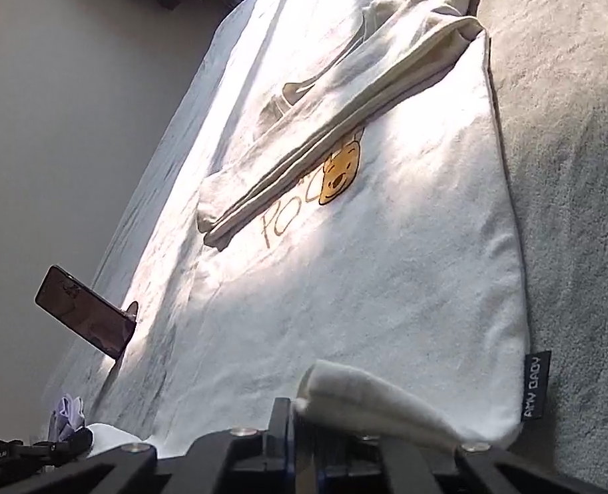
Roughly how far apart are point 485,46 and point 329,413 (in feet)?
0.828

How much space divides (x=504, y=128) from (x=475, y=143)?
17 millimetres

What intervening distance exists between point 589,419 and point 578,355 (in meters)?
0.022

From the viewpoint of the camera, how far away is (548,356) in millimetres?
144

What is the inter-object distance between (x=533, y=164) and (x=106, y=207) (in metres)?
2.105

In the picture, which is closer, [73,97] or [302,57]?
[302,57]

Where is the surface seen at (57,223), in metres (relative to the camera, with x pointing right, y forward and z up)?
(-1.038, 1.912, 0.115)

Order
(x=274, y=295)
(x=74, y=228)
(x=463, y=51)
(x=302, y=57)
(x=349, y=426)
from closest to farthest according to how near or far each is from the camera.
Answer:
(x=349, y=426) → (x=463, y=51) → (x=274, y=295) → (x=302, y=57) → (x=74, y=228)

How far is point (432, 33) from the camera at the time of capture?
0.983 ft

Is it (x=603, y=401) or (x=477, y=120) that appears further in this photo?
(x=477, y=120)

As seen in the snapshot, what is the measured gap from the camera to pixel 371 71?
38.4 centimetres

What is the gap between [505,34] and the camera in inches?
10.39

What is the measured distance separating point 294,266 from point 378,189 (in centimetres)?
8.6

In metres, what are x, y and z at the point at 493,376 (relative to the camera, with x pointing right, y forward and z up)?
(0.065, 0.156, -0.043)

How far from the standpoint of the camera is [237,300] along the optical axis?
39.6 cm

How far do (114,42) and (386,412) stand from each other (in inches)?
104.44

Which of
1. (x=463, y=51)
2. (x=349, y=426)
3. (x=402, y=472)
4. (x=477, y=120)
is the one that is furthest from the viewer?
(x=463, y=51)

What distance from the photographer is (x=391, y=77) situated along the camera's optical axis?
0.334m

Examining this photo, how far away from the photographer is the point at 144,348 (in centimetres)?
57.7

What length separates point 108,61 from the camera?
7.376 ft

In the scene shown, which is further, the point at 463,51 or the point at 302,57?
the point at 302,57

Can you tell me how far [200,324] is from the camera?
43.4cm

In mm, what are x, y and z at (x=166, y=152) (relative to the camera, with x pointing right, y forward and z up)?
(-393, 1367, 275)
